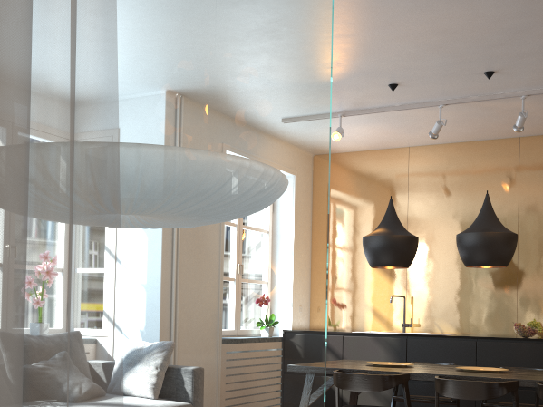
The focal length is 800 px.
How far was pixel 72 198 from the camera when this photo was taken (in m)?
1.07

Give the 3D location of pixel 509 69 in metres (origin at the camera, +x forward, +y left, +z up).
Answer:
(5.87, -1.64, 0.92)

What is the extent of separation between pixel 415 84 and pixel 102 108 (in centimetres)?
533

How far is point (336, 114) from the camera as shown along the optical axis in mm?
7080

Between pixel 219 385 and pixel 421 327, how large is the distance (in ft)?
21.2

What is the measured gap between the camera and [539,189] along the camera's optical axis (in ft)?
25.6

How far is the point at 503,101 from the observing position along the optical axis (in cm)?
669

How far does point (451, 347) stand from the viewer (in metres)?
7.26

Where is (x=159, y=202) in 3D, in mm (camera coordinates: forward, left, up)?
(2078, 291, 3)

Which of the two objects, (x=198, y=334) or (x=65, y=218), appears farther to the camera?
(x=198, y=334)

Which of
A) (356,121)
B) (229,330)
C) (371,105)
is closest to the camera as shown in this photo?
(229,330)

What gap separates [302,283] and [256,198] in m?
0.24

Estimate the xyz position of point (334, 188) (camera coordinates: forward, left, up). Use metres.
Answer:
(8.75, -0.68, 0.15)

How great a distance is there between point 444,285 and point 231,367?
6441mm

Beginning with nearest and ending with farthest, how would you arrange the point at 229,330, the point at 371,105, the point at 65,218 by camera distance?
the point at 65,218 < the point at 229,330 < the point at 371,105

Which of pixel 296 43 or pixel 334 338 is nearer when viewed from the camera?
pixel 296 43

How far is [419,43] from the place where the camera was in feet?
17.6

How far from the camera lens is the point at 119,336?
1.05 m

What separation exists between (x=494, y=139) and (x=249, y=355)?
6.62 m

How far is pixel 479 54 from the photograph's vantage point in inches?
219

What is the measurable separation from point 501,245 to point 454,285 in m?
2.52

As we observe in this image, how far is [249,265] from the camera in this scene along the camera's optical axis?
193 centimetres

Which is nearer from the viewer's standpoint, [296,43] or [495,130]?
[296,43]
